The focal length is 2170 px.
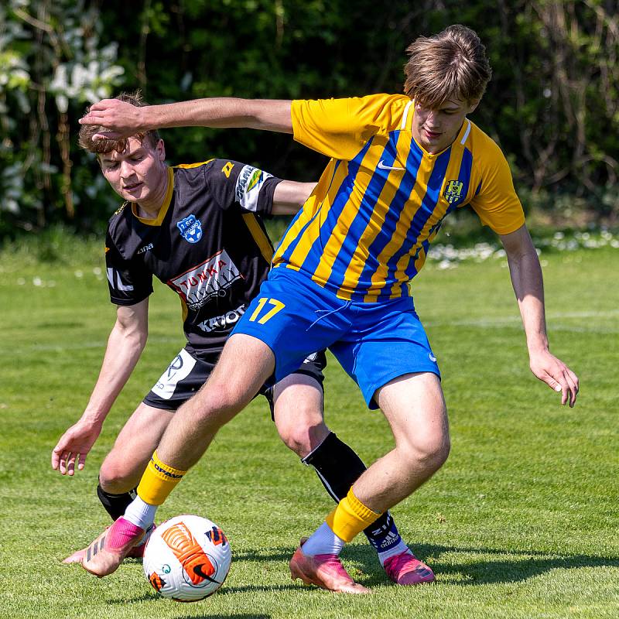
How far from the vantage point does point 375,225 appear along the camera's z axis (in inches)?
332

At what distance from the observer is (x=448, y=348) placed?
2097 cm

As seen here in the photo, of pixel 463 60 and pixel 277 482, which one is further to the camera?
pixel 277 482

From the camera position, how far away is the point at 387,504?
324 inches

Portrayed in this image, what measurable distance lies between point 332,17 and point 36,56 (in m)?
7.24

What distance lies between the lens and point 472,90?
310 inches

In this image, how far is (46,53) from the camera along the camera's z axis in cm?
3487

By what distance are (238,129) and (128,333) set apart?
1188 inches

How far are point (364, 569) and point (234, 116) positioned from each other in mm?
2297

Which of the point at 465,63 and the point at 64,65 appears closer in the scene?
the point at 465,63

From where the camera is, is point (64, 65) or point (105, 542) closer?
point (105, 542)

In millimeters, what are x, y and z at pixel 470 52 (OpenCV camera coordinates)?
(590, -946, 7977)

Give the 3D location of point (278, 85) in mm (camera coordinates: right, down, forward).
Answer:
(-567, -4050, 39219)

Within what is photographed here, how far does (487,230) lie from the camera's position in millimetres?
40375

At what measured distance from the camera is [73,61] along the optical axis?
35.0 meters

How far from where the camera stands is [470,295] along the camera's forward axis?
2889cm

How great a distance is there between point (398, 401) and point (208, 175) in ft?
6.31

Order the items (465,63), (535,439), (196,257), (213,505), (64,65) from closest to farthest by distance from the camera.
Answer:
(465,63) < (196,257) < (213,505) < (535,439) < (64,65)

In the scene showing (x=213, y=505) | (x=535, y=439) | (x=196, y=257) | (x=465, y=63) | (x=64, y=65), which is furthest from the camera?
(x=64, y=65)

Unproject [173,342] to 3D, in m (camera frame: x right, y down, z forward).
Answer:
(-1.42, 0.34, 22.67)

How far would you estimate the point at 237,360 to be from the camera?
8047mm

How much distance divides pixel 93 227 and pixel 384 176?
3049 cm

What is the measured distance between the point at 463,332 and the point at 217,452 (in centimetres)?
909
